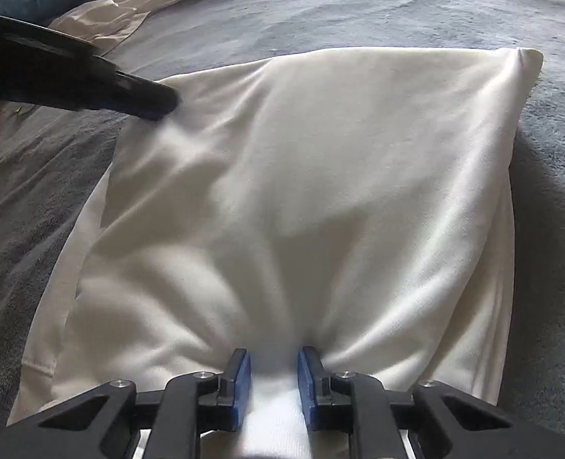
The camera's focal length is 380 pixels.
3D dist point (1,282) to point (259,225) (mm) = 236
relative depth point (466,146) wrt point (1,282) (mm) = -103
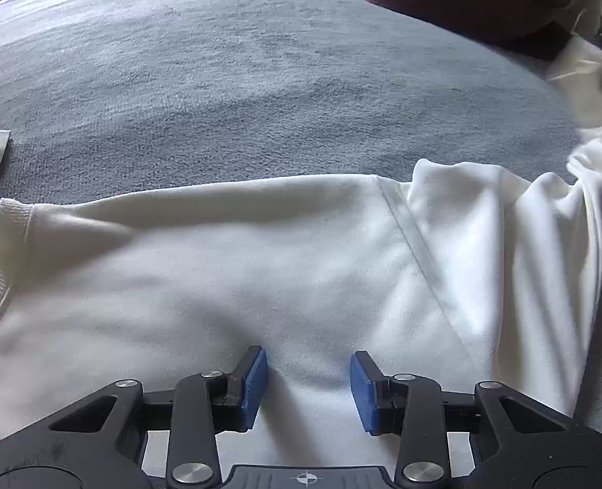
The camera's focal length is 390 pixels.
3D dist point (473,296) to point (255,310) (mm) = 103
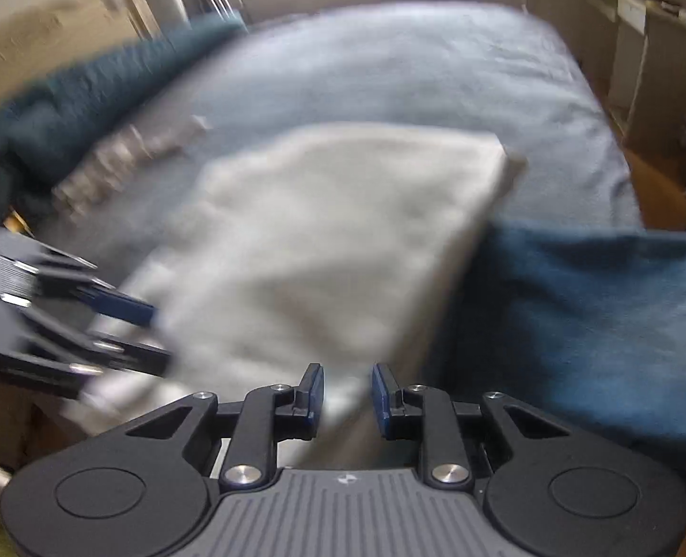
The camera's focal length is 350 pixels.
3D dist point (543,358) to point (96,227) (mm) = 928
